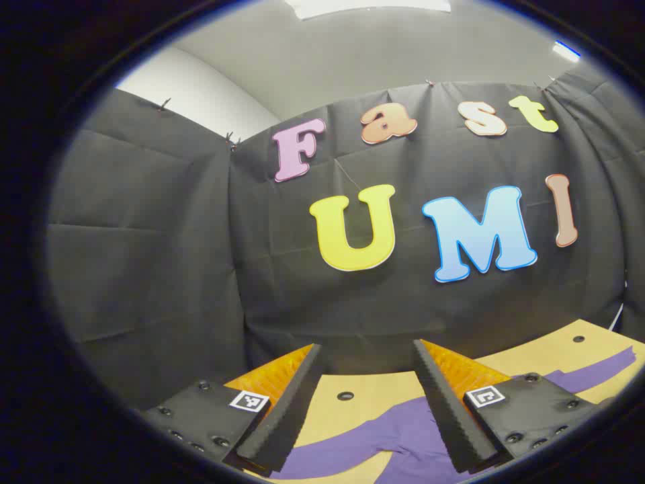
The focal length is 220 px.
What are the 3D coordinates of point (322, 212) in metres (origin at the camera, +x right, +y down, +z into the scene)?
(-0.001, -0.120, 0.771)

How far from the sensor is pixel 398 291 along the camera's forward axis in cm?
63.7

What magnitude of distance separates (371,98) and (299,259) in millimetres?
884

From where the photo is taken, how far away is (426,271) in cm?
61.0

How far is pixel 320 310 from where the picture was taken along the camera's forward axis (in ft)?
2.541

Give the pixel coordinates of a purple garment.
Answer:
(399, 433)

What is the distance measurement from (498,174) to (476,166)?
93 millimetres

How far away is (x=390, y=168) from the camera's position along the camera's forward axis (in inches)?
27.63

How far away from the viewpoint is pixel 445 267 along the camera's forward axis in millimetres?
573

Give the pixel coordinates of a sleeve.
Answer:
(597,370)

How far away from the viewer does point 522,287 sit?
1.618ft

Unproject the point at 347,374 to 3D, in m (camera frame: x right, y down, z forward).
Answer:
(0.069, 0.603, 0.711)

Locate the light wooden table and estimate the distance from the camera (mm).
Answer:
(372, 393), 551 mm

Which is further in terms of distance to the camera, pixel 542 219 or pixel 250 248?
pixel 250 248

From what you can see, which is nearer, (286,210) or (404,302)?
(404,302)

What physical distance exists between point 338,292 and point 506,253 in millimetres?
611

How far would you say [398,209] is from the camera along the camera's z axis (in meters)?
0.667

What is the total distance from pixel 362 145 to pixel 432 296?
687mm

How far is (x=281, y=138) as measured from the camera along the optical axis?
94.5 centimetres

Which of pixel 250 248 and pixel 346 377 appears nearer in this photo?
pixel 346 377
